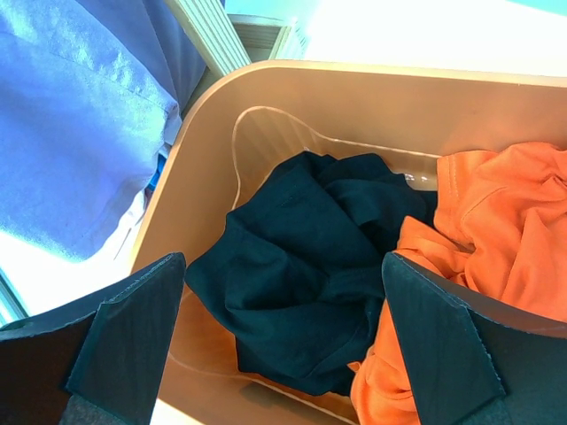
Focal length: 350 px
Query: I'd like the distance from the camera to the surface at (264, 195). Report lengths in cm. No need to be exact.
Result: Approx. 30 cm
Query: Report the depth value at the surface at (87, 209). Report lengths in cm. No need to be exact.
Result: Approx. 25 cm
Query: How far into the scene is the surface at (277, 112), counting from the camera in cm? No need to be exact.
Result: Approx. 33 cm
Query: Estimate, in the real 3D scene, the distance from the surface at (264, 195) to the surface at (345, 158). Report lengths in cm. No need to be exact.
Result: Approx. 10 cm
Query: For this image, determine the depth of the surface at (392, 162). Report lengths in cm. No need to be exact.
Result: Approx. 35 cm
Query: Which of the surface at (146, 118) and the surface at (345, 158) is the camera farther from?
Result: The surface at (345, 158)
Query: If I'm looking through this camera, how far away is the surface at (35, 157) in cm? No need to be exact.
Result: Approx. 21 cm
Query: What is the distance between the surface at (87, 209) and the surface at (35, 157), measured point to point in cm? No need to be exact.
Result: Approx. 5 cm
